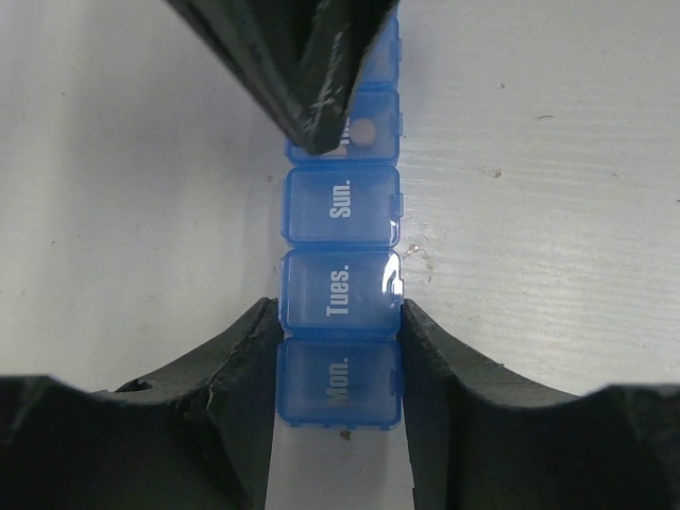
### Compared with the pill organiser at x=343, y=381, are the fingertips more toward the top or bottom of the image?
Top.

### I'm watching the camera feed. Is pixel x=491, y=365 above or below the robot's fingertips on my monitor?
Below.

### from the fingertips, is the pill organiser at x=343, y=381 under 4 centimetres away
Yes.

